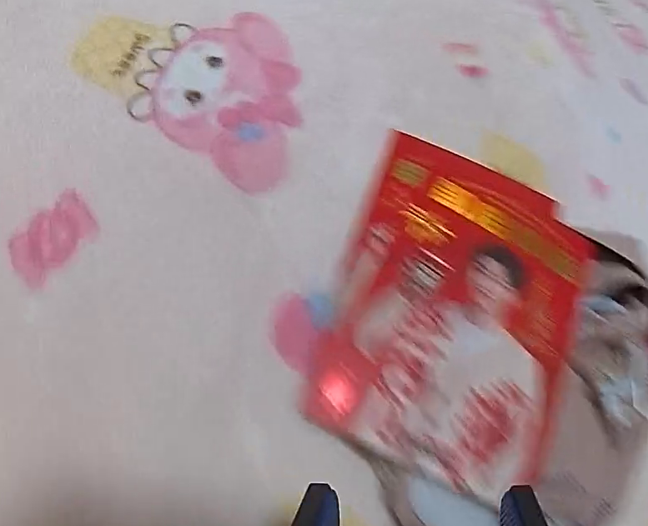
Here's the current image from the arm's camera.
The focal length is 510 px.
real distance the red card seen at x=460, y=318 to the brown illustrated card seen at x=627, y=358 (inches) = 4
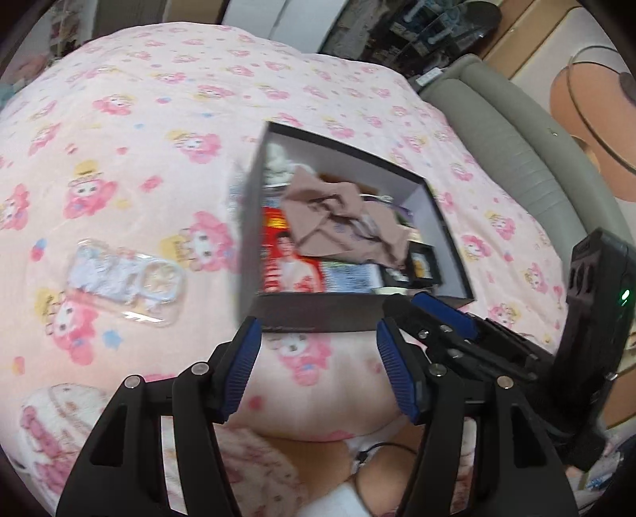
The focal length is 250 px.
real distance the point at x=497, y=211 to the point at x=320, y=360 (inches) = 25
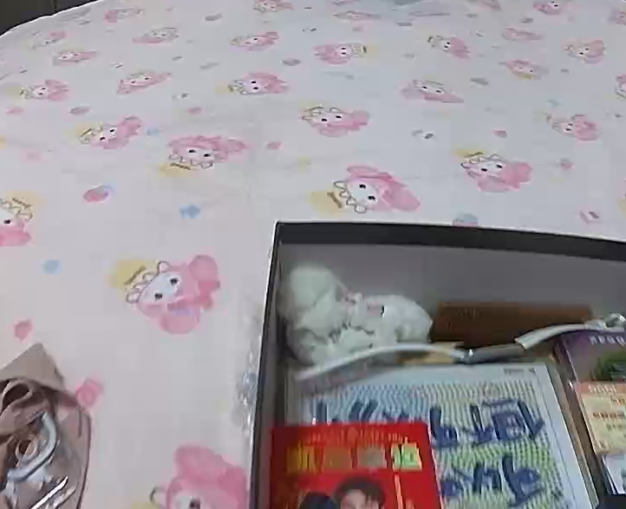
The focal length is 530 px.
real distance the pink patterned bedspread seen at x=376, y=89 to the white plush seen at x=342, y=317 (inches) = 19
